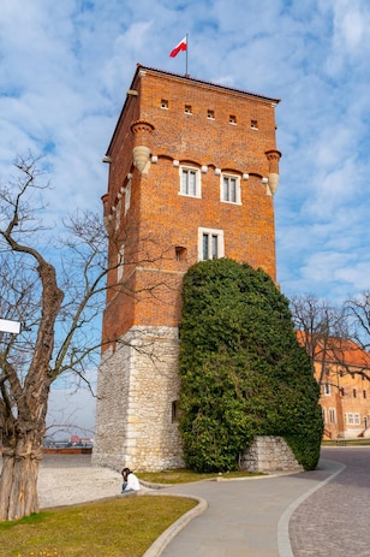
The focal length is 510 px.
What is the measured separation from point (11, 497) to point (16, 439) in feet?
3.38

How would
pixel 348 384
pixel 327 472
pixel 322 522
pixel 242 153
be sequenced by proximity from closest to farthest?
pixel 322 522, pixel 327 472, pixel 242 153, pixel 348 384

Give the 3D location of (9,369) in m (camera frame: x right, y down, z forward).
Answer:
(-3.31, 1.71, 9.62)

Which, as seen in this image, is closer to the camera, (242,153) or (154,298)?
(154,298)

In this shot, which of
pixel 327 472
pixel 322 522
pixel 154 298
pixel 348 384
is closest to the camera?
pixel 322 522

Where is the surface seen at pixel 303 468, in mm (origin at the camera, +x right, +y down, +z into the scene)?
(4725, 7562, 20327)

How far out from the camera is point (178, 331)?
23.5m

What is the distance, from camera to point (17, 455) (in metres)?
9.82

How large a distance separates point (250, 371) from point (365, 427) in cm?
5136

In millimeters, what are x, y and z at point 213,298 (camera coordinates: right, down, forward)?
(1230, 876, 22049)

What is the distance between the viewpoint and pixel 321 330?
41.9 meters

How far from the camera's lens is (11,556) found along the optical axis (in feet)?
22.9

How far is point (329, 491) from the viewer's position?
46.7ft

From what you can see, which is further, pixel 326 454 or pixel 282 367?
pixel 326 454

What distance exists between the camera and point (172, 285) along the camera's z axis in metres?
24.0

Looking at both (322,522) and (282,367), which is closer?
(322,522)

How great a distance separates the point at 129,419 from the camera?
21473 mm

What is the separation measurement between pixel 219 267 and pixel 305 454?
864 centimetres

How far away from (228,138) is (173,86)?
162 inches

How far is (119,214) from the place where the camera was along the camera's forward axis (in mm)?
29513

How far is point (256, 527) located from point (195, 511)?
1706 mm

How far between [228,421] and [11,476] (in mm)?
11019

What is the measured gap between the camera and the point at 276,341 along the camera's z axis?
2145 centimetres
